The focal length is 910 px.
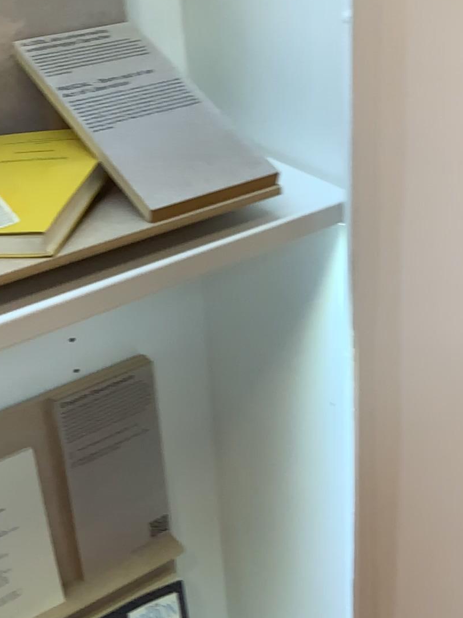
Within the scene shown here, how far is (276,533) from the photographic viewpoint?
4.62 ft

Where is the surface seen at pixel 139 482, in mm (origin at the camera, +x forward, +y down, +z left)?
(1405, 258, 138)

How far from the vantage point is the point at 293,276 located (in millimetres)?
1136

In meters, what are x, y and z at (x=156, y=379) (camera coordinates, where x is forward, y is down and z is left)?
(1.36, 0.10, 0.11)

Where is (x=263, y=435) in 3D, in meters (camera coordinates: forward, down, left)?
(1.34, 0.18, -0.05)

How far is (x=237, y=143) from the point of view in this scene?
915 mm

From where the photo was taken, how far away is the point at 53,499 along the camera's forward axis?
4.34 feet

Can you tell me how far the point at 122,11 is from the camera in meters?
1.11

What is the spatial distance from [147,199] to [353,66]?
0.24 m

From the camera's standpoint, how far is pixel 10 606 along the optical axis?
1328mm

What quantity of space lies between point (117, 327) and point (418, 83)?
0.56 m

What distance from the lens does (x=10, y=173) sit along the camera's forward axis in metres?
0.90

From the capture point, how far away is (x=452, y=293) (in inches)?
41.7

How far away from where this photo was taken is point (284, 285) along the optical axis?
116cm
